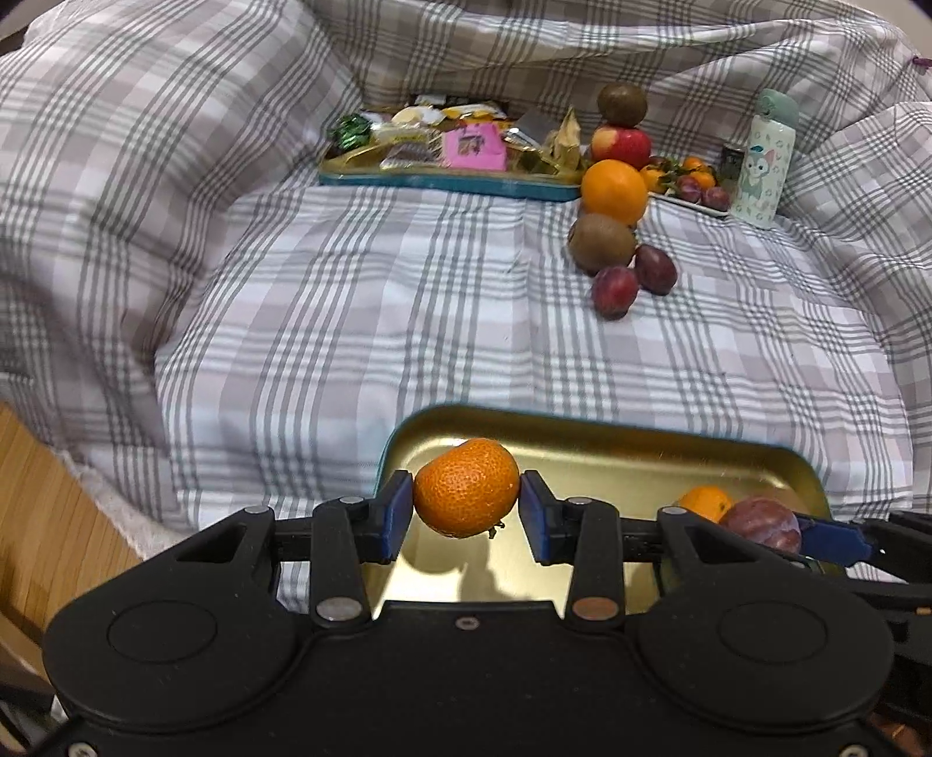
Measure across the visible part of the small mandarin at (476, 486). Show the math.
Physical span ≈ 3.8 cm
Opposite edges: (420, 519), (517, 464)
Span in pixels = √((517 - 420)² + (519 - 464)²) = 112 px
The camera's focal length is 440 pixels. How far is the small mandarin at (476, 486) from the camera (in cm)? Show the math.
Distance from the camera = focal length · physical span / span in pixels = 440 · 3.8 / 112 = 14.9 cm
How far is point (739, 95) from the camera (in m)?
0.411
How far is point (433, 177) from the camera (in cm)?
41.6
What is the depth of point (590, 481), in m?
0.254
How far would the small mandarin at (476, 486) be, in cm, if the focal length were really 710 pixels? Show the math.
Distance from the camera = focal length · physical span / span in pixels = 710 · 3.8 / 112 = 24.1 cm
